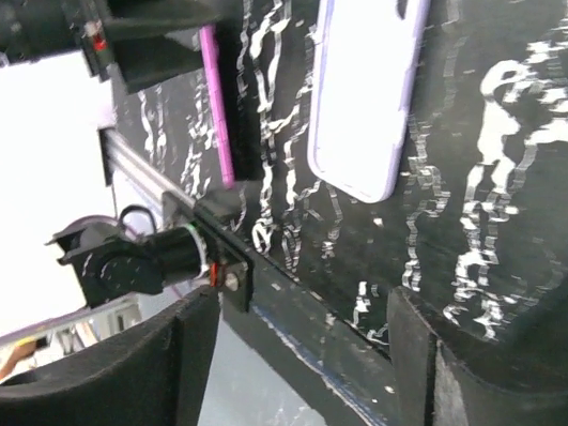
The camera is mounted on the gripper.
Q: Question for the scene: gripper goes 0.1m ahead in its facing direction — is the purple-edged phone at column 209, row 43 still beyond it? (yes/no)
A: yes
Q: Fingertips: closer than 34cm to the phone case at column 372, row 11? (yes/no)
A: yes
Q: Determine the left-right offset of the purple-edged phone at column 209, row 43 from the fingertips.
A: left: 0.083m
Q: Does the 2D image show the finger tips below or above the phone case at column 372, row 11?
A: below
